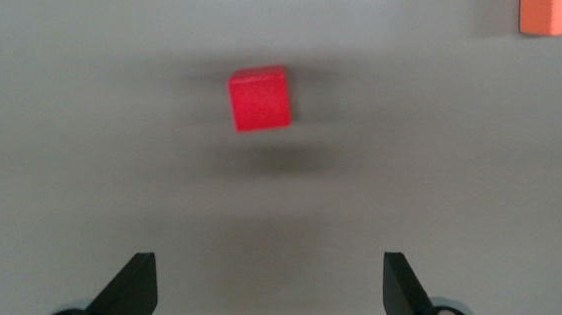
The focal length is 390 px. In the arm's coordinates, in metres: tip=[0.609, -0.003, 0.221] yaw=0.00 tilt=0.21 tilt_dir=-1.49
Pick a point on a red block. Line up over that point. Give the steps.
Red block: pixel (259, 100)
Where the gripper would land: (278, 126)
Offset right in the image ~ -0.016 m
Offset up in the image ~ 0.023 m
Image right, in the arm's axes = (cos(yaw), sin(yaw)) = (cos(0.00), sin(0.00)) = (1.000, 0.000)
Image up, in the arm's axes = (-sin(yaw), cos(yaw)) = (0.000, 1.000)
Move = offset right * image right + offset up * image up = -0.016 * (1.000, 0.000) + 0.023 * (0.000, 1.000) = (-0.016, 0.023) m
Target = tip + move = (0.609, -0.003) + (-0.016, 0.023) = (0.593, 0.020) m
Distance to move = sqrt((-0.016)**2 + 0.023**2) = 0.028 m
Lined up before moving (within 0.02 m)? 0.028 >= 0.02, so no
